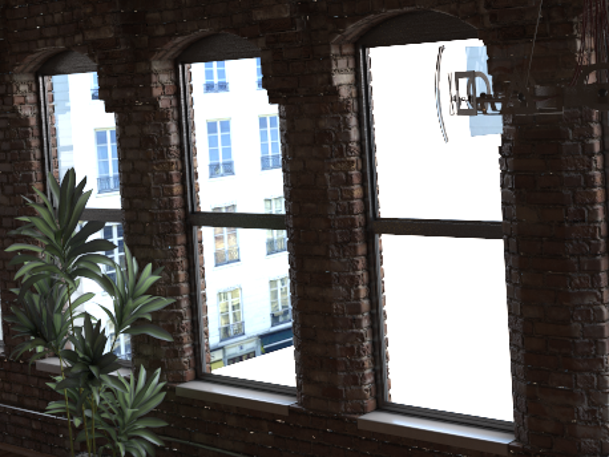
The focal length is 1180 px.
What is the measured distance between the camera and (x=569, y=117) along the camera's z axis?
2.50 m

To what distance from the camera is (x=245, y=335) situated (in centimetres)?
721

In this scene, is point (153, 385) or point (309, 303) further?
point (153, 385)

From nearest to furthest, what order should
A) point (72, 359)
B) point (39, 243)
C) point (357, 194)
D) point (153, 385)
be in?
point (357, 194) → point (72, 359) → point (153, 385) → point (39, 243)

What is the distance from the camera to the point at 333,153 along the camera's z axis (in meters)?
6.34

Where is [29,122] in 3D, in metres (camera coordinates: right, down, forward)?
(-1.91, -0.74, 8.28)

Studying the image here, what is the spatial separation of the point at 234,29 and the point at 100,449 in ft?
8.55

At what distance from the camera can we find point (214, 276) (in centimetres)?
733

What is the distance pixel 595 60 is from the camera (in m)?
2.47

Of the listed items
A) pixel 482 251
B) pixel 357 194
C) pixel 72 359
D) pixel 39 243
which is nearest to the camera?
pixel 482 251

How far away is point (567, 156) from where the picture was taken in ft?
17.6

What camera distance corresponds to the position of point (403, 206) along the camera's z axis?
247 inches

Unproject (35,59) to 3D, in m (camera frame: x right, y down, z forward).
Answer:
(-1.84, -1.16, 8.11)

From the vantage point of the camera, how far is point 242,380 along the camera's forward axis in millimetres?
7258

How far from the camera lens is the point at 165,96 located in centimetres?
726

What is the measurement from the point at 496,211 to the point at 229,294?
2035mm

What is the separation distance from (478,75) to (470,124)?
0.12 metres

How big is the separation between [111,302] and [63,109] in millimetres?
1373

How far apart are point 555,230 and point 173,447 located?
3168 millimetres

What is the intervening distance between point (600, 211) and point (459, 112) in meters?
2.85

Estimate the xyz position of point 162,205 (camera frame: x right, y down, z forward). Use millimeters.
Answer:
(-873, -149, 7369)

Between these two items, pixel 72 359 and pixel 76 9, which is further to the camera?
pixel 76 9
